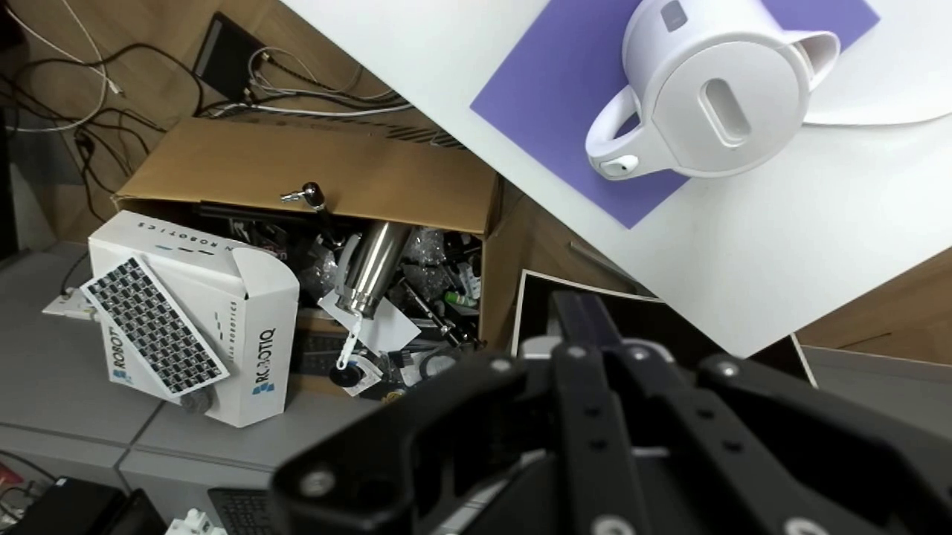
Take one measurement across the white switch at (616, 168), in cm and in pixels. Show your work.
True size ≈ 3.3 cm
Edges: (603, 173), (639, 161)
Apparent size = √((639 - 603)² + (173 - 161)²) = 38 px
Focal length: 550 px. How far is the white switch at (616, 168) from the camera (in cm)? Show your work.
Depth = focal length · true size / apparent size = 550 · 3.3 / 38 = 47.8 cm
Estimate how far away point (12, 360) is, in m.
1.426
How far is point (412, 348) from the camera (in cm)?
127.3
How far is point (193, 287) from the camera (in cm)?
105.9
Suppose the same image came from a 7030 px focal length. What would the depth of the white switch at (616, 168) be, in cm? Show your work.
Depth = focal length · true size / apparent size = 7030 · 3.3 / 38 = 610.5 cm
